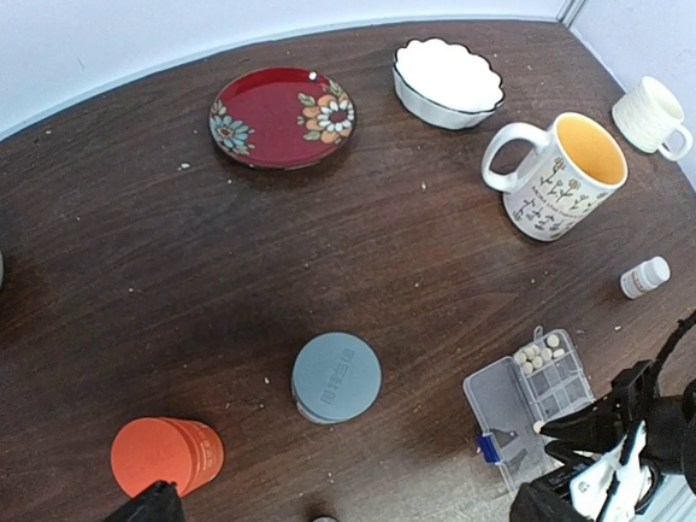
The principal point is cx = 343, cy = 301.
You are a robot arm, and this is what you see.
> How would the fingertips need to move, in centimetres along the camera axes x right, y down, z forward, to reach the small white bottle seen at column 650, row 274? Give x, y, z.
33.8, -8.3, 26.8
